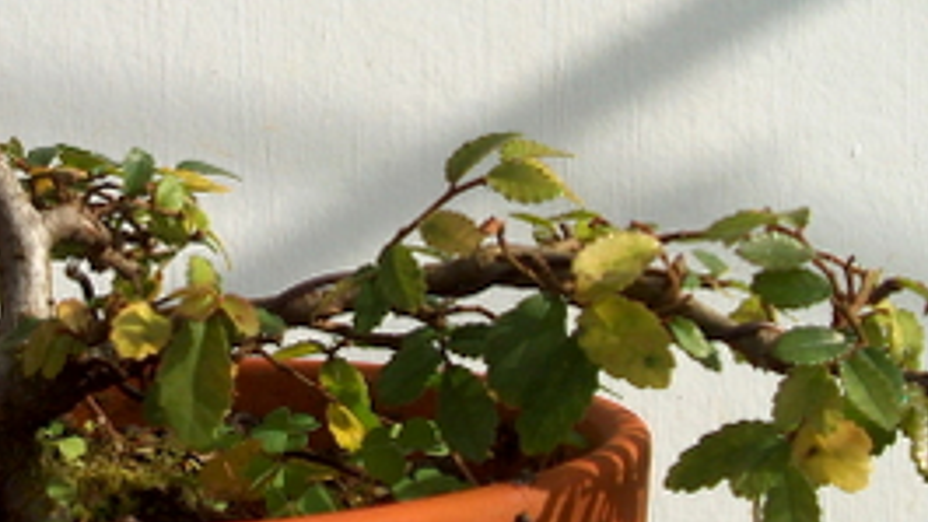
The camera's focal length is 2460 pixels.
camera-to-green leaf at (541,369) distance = 412 mm
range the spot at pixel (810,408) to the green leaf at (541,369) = 45 mm
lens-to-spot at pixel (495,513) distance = 417 mm
